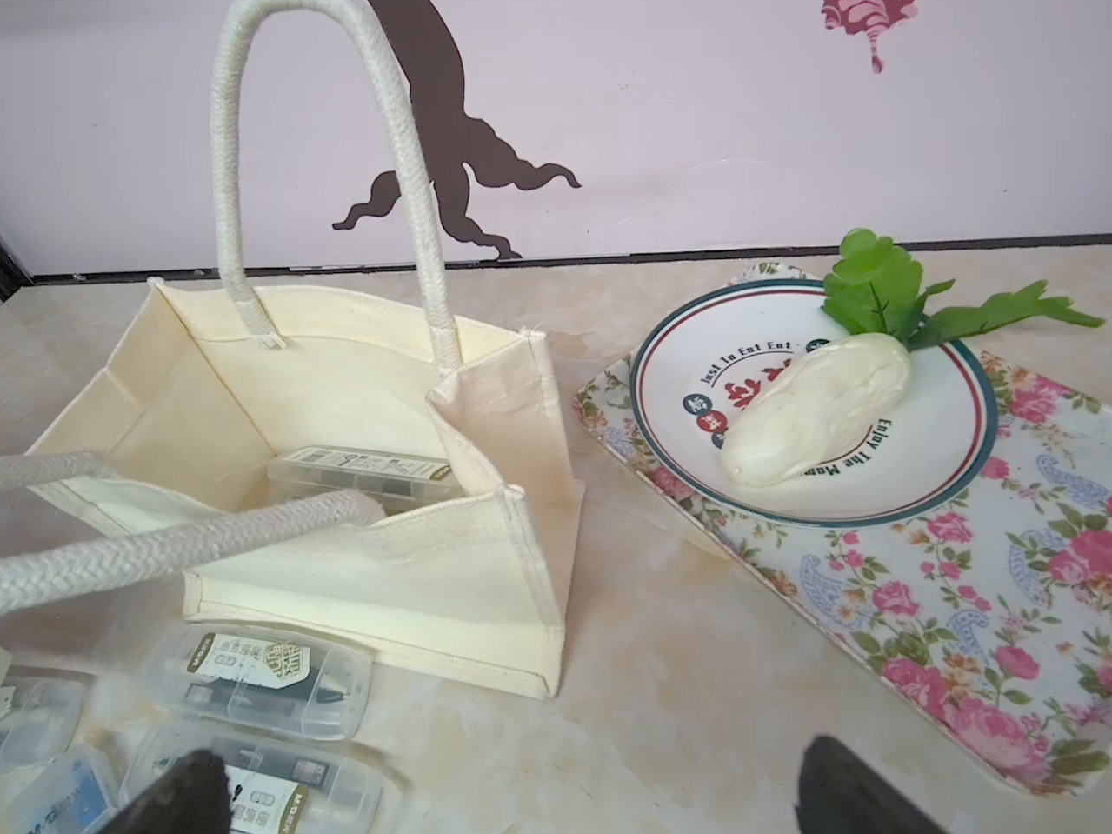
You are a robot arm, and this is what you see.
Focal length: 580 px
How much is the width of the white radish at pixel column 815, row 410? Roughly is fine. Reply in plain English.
The white radish at pixel column 815, row 410 is roughly 5 cm across.
